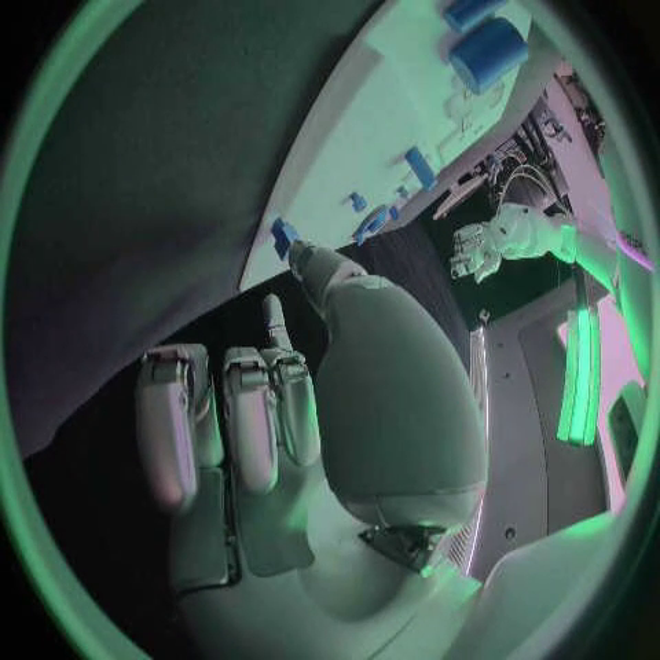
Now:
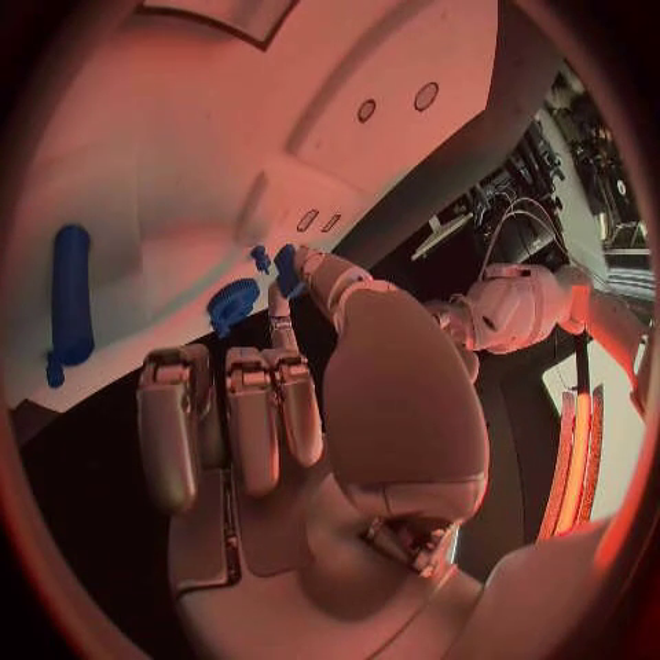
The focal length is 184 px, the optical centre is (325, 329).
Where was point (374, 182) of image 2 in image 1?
[448, 160]
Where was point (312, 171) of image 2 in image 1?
[437, 156]
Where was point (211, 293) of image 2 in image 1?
[374, 208]
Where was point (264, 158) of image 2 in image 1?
[432, 150]
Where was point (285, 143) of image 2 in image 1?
[438, 146]
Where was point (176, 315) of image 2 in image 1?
[357, 217]
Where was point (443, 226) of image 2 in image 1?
[461, 186]
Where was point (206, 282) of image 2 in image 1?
[381, 199]
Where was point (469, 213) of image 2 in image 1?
[484, 174]
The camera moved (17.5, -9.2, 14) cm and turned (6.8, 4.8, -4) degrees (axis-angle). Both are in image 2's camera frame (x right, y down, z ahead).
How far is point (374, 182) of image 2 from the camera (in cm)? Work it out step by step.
Match in image 1: (448, 160)
Lens distortion: too large to triangulate
Depth ≈ 15.0 cm
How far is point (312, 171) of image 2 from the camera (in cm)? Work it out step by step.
Match in image 1: (437, 156)
Lens distortion: too large to triangulate
Depth ≈ 10.3 cm
